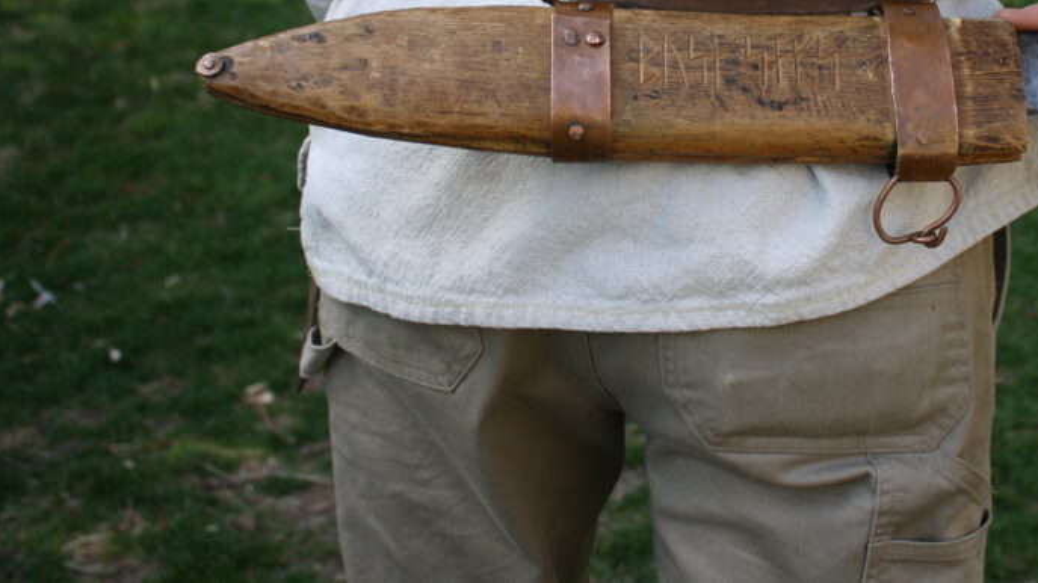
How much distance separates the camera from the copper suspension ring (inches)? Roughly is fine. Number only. 37
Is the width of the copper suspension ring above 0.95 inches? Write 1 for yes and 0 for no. 1
